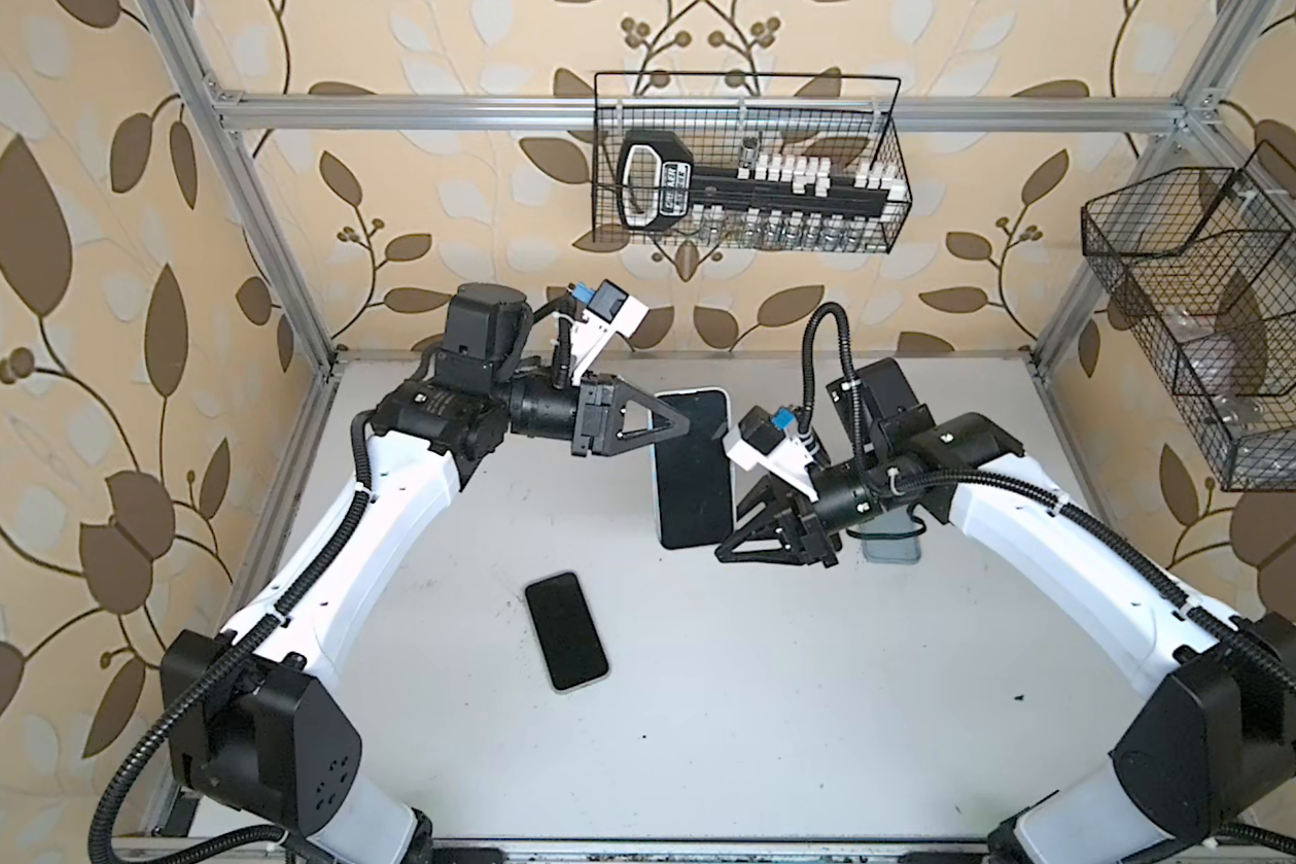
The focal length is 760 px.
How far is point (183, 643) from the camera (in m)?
0.44
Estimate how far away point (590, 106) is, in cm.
90.9
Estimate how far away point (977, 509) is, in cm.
55.3
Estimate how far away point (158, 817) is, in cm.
84.3
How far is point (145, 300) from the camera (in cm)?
84.8
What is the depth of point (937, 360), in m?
1.24
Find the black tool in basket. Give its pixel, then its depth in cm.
(660, 182), 84.7 cm
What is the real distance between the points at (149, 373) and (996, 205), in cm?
108.7
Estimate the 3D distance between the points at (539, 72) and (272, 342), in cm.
57.0
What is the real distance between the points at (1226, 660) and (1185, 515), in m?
0.57
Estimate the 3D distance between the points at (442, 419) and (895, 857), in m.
0.65
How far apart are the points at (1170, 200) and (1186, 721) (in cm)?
78.4
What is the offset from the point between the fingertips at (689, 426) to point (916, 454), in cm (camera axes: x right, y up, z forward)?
16.8, -2.2, -8.7
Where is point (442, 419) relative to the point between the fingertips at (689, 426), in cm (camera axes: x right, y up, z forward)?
-19.0, 0.4, -10.8
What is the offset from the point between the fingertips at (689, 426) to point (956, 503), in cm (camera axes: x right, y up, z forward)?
19.3, -5.8, -10.1
